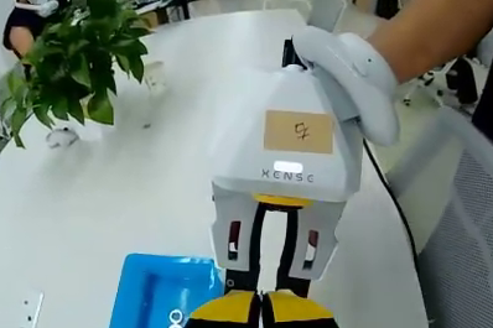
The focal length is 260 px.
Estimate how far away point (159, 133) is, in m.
0.543
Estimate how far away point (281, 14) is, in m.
1.244
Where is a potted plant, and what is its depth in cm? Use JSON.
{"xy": [68, 81], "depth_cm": 37.4}
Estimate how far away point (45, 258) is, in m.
0.335
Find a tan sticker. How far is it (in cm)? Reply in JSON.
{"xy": [291, 130], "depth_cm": 9.6}
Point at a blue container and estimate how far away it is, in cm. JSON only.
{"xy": [161, 290], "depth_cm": 30.3}
